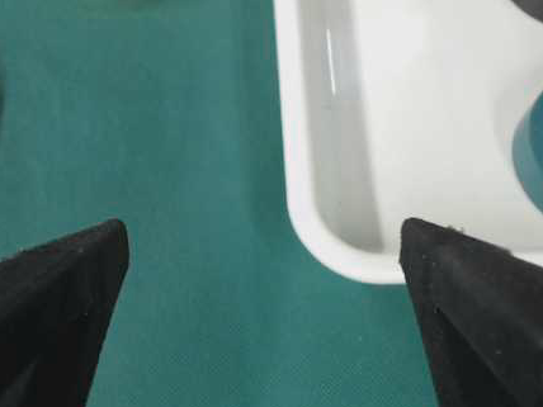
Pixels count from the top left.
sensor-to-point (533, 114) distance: 34cm
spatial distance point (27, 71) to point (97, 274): 23cm
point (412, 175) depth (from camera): 34cm
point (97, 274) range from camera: 14cm
